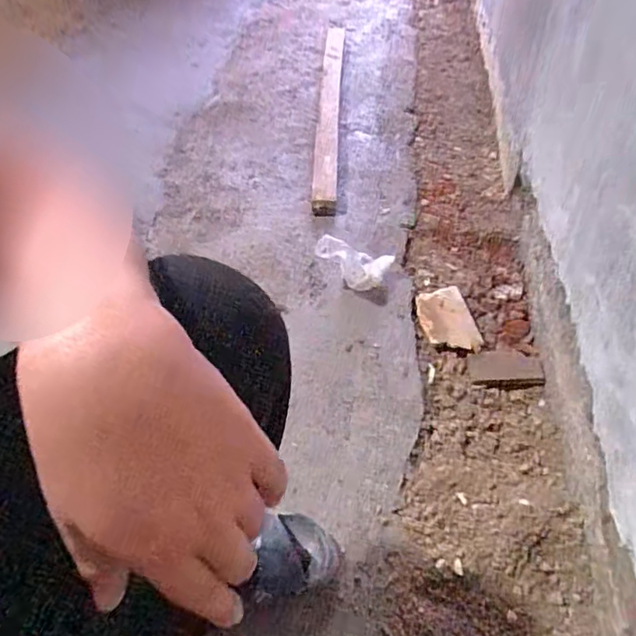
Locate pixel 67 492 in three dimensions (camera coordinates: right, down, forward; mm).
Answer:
(-113, 79, 257)

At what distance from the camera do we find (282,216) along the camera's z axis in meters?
1.285

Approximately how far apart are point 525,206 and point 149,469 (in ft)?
3.640

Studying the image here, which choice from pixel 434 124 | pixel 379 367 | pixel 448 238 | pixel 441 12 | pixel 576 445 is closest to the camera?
pixel 576 445

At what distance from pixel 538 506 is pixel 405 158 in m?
0.960

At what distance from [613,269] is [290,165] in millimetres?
891

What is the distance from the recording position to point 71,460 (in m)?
0.259

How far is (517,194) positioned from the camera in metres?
1.233

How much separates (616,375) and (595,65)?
63.0 cm

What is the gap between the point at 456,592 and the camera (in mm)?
734

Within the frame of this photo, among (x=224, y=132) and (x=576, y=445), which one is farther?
(x=224, y=132)

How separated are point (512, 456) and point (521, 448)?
0.89 inches

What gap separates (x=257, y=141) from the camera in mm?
1458

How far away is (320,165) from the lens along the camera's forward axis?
4.323 ft

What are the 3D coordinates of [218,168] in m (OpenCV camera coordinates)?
(-0.237, -0.358, 1.342)

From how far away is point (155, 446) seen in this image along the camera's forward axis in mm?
267

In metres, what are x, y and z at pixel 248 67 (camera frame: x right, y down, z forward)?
(-0.213, -0.777, 1.738)

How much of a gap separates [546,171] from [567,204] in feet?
0.508

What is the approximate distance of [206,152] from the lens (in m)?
1.388

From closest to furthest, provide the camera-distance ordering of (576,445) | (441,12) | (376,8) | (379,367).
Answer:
(576,445)
(379,367)
(376,8)
(441,12)

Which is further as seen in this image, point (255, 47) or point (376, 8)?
point (376, 8)

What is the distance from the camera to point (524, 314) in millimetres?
1100

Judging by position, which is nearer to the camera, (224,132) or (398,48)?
(224,132)
